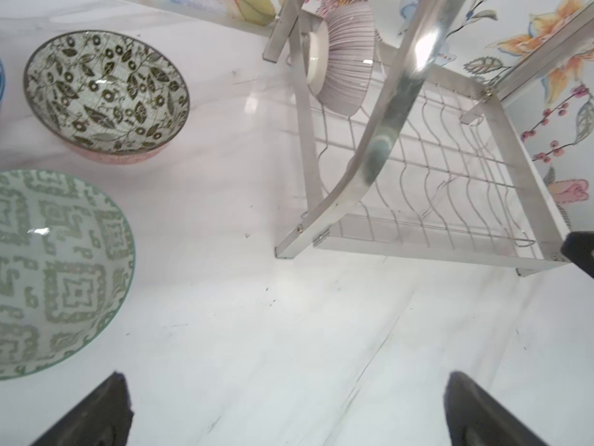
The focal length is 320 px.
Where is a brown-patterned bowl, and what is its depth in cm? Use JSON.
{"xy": [106, 91], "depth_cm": 30.2}
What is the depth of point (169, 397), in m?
0.239
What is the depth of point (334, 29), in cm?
32.6
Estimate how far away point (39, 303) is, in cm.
22.3
